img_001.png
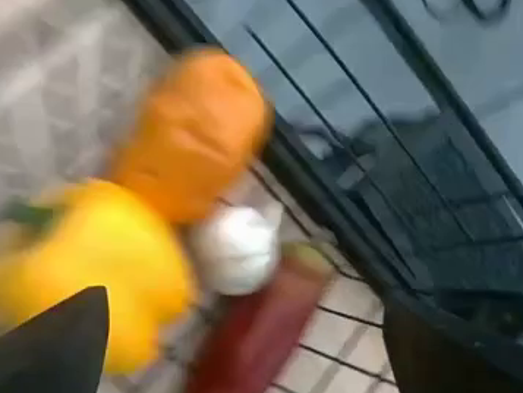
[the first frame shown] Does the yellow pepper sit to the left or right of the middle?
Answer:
left
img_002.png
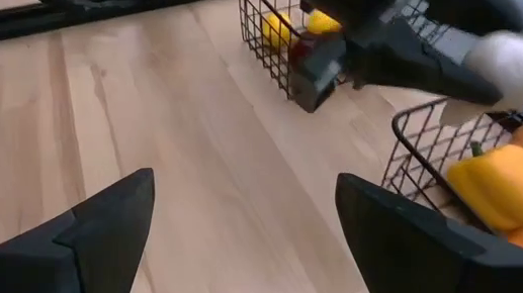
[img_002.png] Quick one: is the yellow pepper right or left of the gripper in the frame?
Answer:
right
